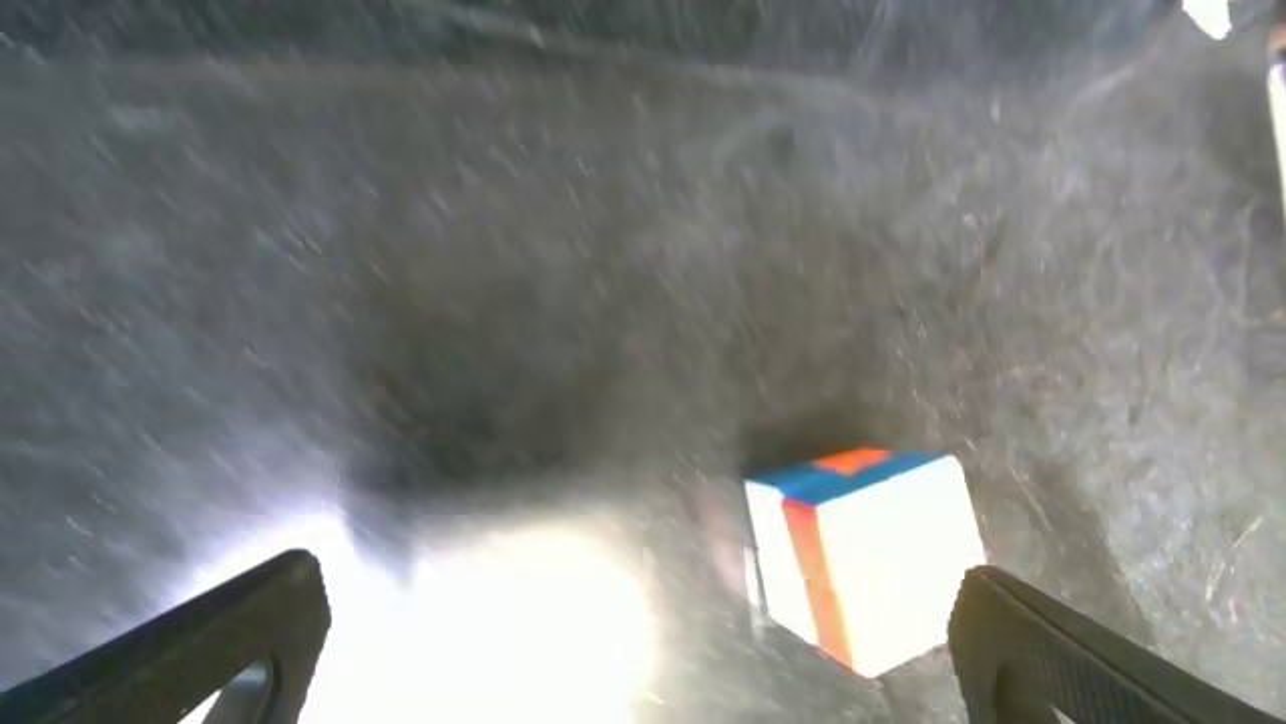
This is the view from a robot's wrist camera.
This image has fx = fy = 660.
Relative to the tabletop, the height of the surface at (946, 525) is 50 millimeters.
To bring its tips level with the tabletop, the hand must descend 119 millimeters.
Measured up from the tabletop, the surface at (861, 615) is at 50 millimeters.
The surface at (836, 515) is 49 millimeters above the tabletop.
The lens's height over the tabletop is 216 millimeters.
